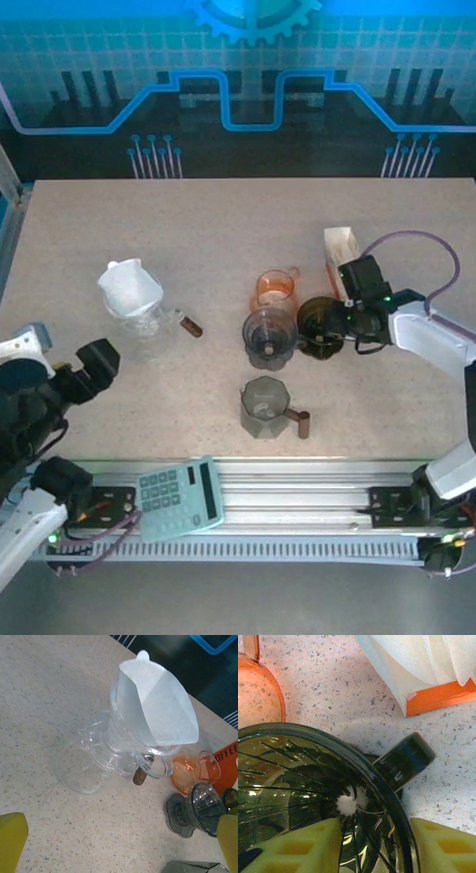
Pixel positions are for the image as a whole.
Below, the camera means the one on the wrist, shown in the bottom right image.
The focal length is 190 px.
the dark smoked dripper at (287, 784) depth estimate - 128 millimeters
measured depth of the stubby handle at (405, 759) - 69 millimeters
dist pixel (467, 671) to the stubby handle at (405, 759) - 99 millimeters
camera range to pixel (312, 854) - 61 millimeters
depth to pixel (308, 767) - 121 millimeters
